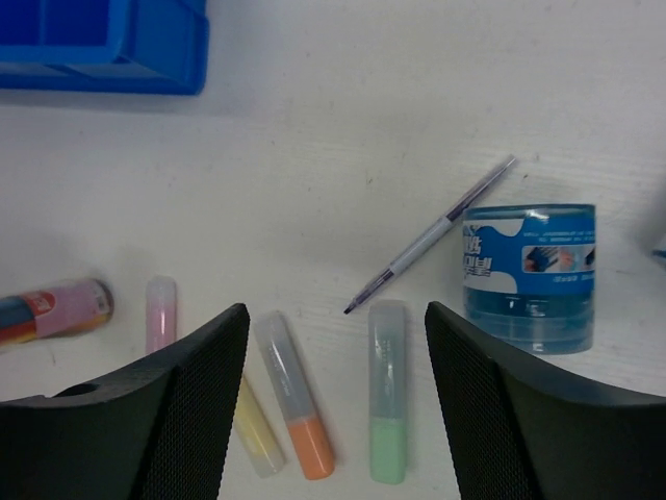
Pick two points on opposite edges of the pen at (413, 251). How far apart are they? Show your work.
Real size ≈ 14.5 cm
Opposite edges: (346, 314), (515, 158)
Size in the image = √((515 − 346)² + (314 − 158)²) = 230 px
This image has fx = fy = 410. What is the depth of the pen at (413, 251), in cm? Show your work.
Distance = focal length × real size ÷ size in the image = 410 × 14.5 ÷ 230 = 25.8 cm
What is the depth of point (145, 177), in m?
0.327
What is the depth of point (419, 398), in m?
0.273
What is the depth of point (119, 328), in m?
0.348
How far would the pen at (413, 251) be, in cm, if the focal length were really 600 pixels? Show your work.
Distance = focal length × real size ÷ size in the image = 600 × 14.5 ÷ 230 = 37.8 cm
